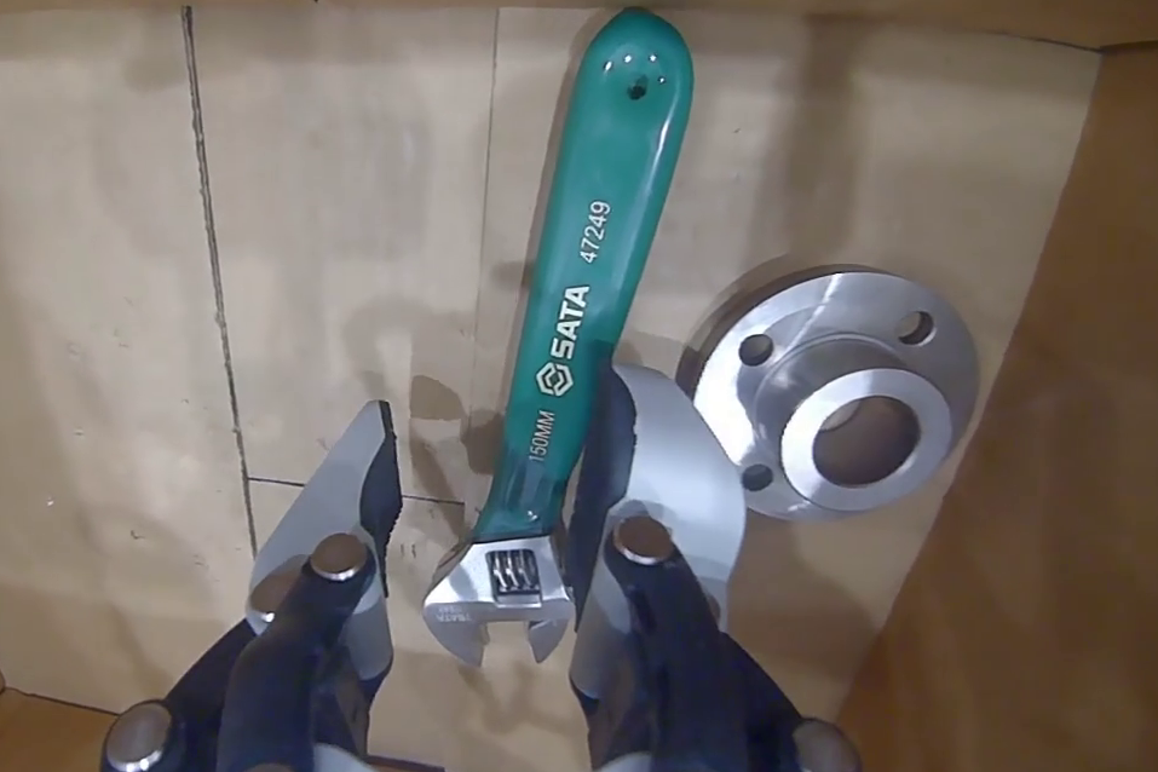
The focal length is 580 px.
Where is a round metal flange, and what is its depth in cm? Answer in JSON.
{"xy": [836, 386], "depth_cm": 9.9}
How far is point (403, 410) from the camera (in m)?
0.14
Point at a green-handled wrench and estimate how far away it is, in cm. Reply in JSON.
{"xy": [632, 93], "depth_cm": 9.7}
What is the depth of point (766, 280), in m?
0.12
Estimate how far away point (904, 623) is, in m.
0.14
